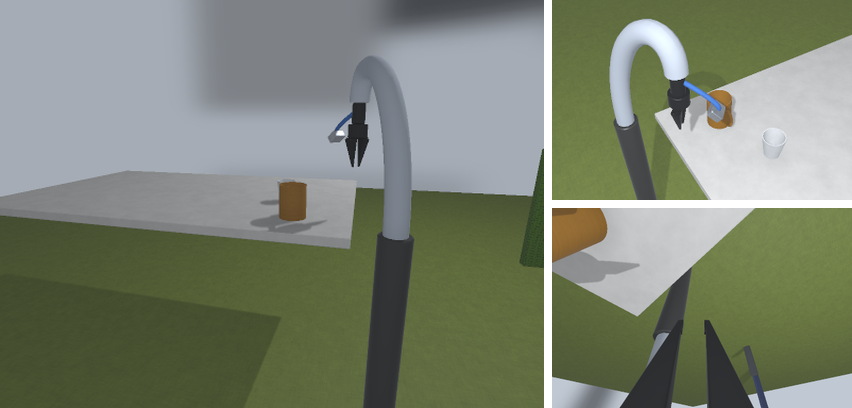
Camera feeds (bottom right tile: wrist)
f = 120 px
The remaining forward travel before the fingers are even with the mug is 86mm.
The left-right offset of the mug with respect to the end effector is 154mm left.
